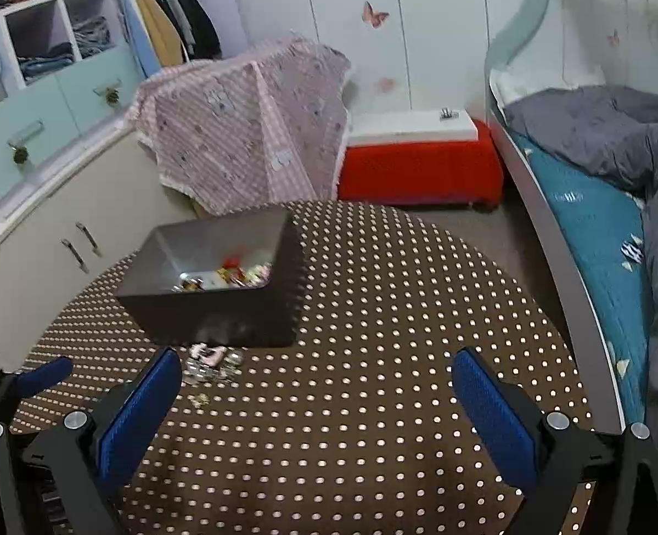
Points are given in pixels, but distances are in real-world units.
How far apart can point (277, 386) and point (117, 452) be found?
17.5 centimetres

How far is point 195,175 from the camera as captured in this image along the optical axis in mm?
1076

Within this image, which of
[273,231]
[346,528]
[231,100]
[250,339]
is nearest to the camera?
[346,528]

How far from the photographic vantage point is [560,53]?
41.69 inches

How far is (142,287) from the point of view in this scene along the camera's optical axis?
274mm

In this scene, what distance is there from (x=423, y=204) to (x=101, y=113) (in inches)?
52.34

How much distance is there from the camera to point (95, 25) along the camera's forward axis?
0.762 m

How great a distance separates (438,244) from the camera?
0.996 feet

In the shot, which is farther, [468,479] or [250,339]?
[250,339]

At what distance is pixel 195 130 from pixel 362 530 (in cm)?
109.9

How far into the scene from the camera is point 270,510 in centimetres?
16.3

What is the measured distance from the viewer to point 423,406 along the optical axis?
0.200 meters

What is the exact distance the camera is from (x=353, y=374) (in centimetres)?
22.8

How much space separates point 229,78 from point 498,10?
3.952 feet

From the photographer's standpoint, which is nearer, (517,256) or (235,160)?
(235,160)

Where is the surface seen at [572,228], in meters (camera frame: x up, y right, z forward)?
(0.089, 0.594, 0.668)

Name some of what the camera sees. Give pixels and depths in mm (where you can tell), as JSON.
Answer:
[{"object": "white cabinet", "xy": [58, 254], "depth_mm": 678}, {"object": "box", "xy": [213, 282]}, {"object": "red bench", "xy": [421, 162], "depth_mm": 1297}, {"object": "pink checked cloth", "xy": [250, 117], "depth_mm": 895}]

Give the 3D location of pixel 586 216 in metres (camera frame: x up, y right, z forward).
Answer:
(0.123, 0.663, 0.680)
